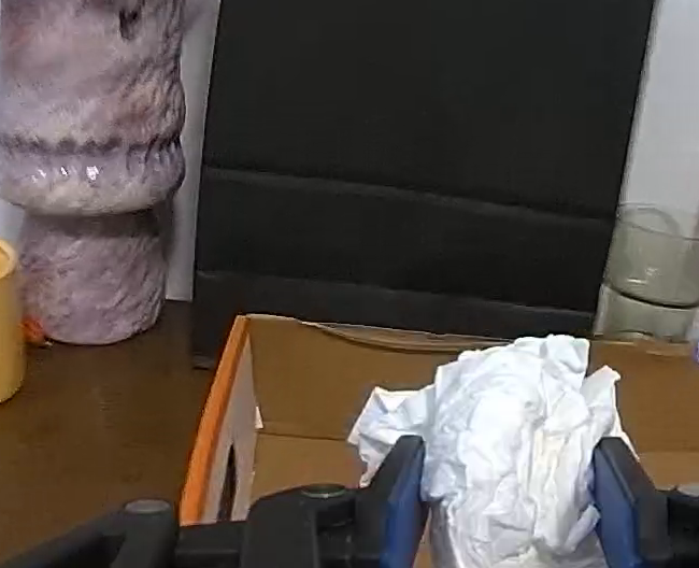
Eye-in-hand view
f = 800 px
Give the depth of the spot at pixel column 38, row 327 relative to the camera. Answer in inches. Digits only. 20
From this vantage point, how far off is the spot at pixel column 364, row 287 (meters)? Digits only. 0.49
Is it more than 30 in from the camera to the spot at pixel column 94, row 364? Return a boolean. False
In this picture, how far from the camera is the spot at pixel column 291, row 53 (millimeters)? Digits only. 449
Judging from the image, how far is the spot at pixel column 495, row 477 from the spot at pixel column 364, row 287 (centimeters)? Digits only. 37
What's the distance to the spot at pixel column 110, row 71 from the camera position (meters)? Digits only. 0.45
